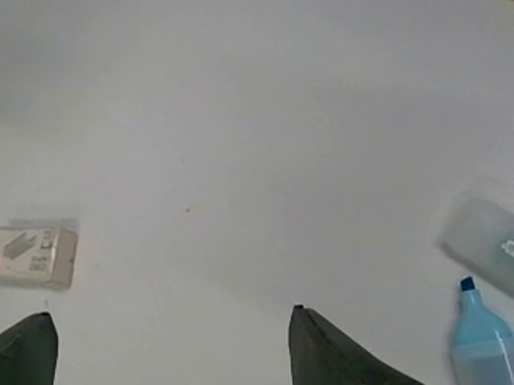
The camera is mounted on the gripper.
What is the projected distance from the fingertips to the blue marker along the approach direction? (Unit: centimetres) No need to be exact. Leave out the unit. Answer: 3
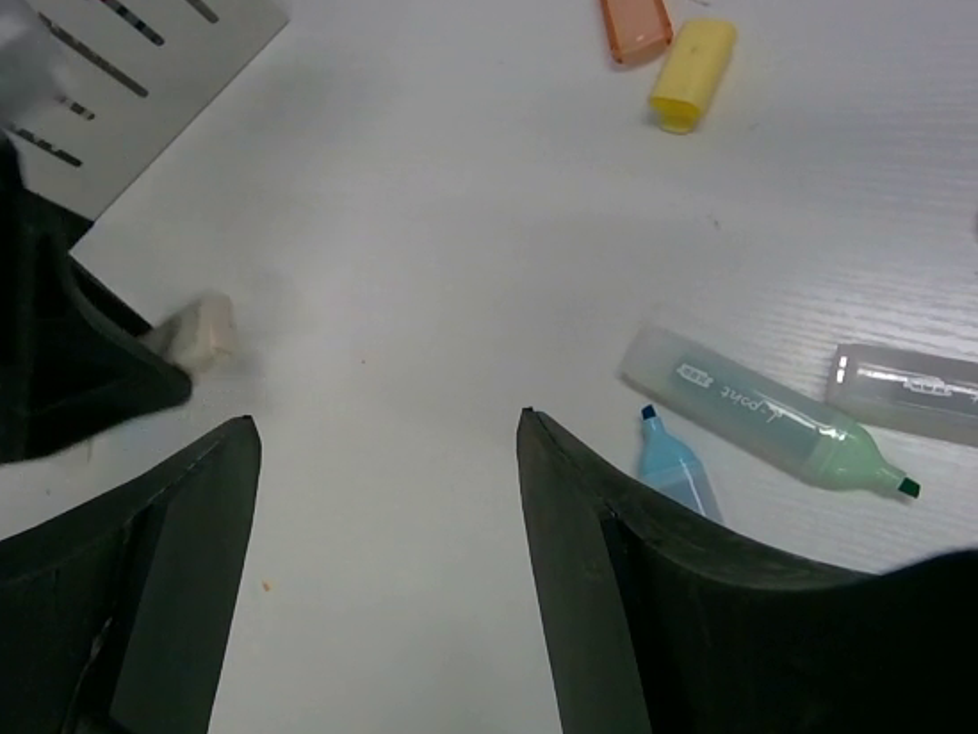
What is the projected distance from the fingertips to the blue marker near (x=672, y=471) along the approach direction? (Unit: centimetres) No need to be exact. Leave out the unit. Answer: 4
